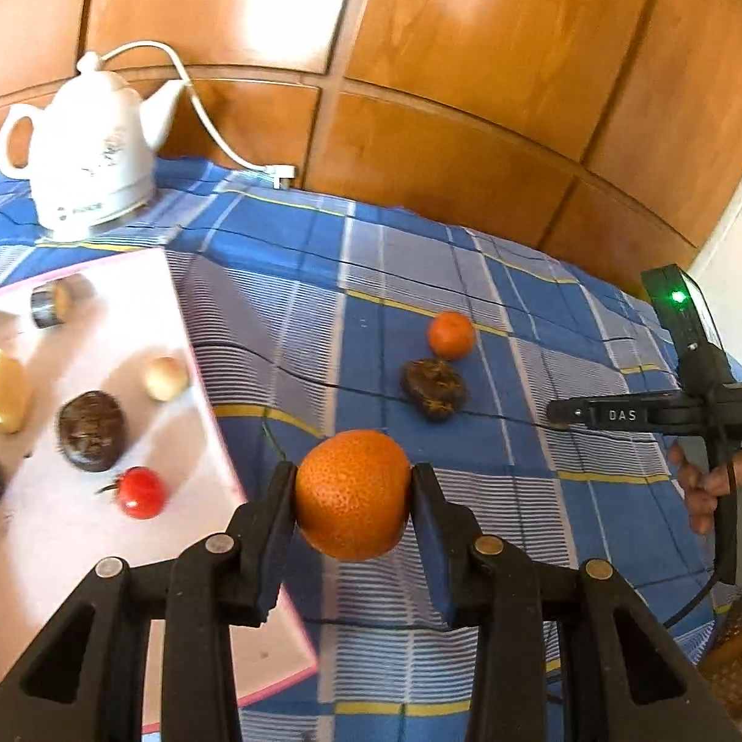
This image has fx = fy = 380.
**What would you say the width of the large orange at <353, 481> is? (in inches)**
To grasp the large orange at <353, 481>, the gripper must open about 1.2 inches.

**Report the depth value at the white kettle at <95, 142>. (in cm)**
The white kettle at <95, 142> lies at roughly 23.9 centimetres from the camera.

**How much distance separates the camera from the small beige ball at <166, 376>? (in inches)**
The camera sees the small beige ball at <166, 376> at a depth of 7.6 inches.

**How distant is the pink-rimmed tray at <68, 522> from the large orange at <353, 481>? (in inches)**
Straight-line distance, the large orange at <353, 481> to the pink-rimmed tray at <68, 522>: 6.3 inches.

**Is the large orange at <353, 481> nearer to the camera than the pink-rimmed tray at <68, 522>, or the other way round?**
Comparing the pink-rimmed tray at <68, 522> and the large orange at <353, 481>, the smaller distance from the camera belongs to the large orange.

